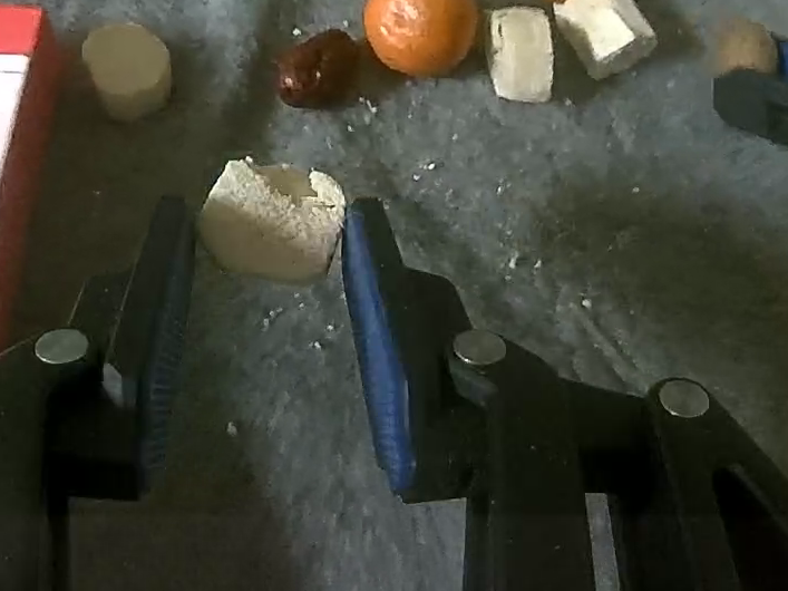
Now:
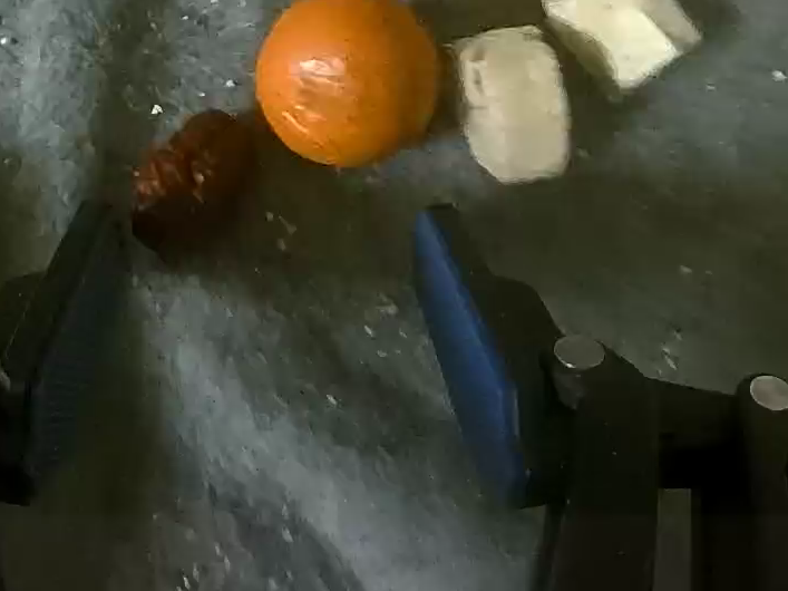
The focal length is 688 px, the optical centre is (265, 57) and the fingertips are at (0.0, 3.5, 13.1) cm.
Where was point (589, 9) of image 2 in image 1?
[579, 8]
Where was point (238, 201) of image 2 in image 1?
[342, 87]
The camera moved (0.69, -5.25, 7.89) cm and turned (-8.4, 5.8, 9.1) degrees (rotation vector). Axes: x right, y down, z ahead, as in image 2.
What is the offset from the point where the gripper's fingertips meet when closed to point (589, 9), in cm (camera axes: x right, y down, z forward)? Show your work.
Match in image 1: (579, 8)
Lens distortion: significant, but it mostly cancels in the depth
Corrected for the turn = (579, 8) rotated by (8.4, -5.8, -9.1) degrees = (486, -134)
Shift in y = -134 - 9 = -143 px
Pixels from centre = -134 - 57 = -191 px
Depth = (focal length * move down - pixels from centre * move ahead) / shift = (688 * (-5.25) - (-191) * 7.89) / (-143) = (-3612 - (-1506.99)) / (-143) = -2105.01 / (-143) = 14.7 cm
Right of the camera ≈ 7.5 cm
Down from the camera ≈ -1.1 cm
From the fingertips = (right, down, depth) - fingertips = (7.5, -1.1, 14.7) - (0.0, 3.5, 13.1) = (7.5, -4.6, 1.6) cm
Between the fingers? no
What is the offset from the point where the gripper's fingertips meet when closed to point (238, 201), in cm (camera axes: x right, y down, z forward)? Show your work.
Match in image 1: (342, 87)
Lens distortion: small
Corrected for the turn = (342, 87) rotated by (8.4, -5.8, -9.1) degrees = (268, -21)
Shift in y = -21 - 201 = -222 px
Pixels from centre = -21 - 57 = -78 px
Depth = (focal length * move down - pixels from centre * move ahead) / shift = (688 * (-5.25) - (-78) * 7.89) / (-222) = (-3612 - (-615.42)) / (-222) = -2996.58 / (-222) = 13.5 cm
Right of the camera = (x - centre x) * depth / focal length = (238 - 265) * 13.5 / 688 = -0.5 cm
Down from the camera = (y - centre y) * depth / focal length = (201 - 57) * 13.5 / 688 = 2.8 cm
From the fingertips = (right, down, depth) - fingertips = (-0.5, 2.8, 13.5) - (0.0, 3.5, 13.1) = (-0.5, -0.7, 0.4) cm
Between the fingers? maybe
